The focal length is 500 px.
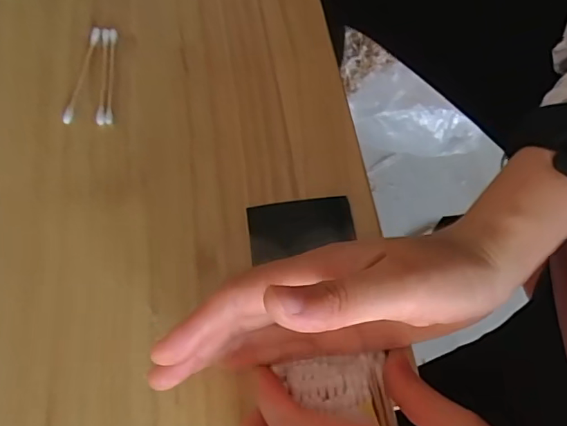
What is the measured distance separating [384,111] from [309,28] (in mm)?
411

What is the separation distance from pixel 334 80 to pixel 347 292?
0.176m

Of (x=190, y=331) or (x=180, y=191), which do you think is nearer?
(x=190, y=331)

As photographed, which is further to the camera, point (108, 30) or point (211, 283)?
point (108, 30)

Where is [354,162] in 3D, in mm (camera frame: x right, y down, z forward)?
(44, -31, 305)

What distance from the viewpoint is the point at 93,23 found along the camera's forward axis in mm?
335

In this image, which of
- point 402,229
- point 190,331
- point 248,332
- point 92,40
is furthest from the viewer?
point 402,229

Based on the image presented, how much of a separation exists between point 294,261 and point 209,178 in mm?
102

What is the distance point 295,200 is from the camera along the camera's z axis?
293mm

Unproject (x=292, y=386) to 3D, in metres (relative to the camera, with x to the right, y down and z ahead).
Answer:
(0.004, 0.085, 0.244)

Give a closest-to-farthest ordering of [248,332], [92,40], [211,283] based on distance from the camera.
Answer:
1. [248,332]
2. [211,283]
3. [92,40]

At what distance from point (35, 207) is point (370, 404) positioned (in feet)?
0.692

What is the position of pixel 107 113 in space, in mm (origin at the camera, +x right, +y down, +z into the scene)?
(-108, -61, 306)

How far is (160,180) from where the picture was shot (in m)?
0.291

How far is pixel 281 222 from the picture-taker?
28.9cm

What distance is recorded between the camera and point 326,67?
1.050ft

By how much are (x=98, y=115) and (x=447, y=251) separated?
0.220 m

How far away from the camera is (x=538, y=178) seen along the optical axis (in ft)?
0.741

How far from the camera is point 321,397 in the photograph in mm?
241

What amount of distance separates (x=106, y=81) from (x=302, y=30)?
0.133 m

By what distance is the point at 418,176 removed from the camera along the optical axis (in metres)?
0.866

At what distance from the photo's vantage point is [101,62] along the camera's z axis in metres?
0.322

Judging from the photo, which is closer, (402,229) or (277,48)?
(277,48)
